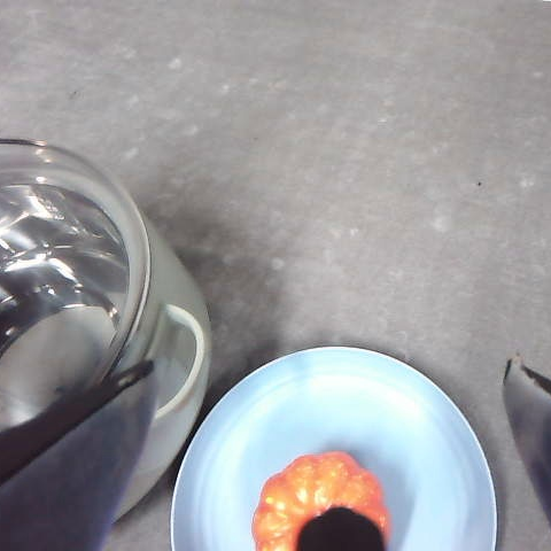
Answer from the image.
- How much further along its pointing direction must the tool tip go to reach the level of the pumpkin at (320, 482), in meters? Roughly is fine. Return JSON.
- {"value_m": 0.12}
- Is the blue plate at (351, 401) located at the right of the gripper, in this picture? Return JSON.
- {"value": true}
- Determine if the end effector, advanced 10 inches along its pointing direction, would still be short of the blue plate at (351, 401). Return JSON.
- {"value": false}
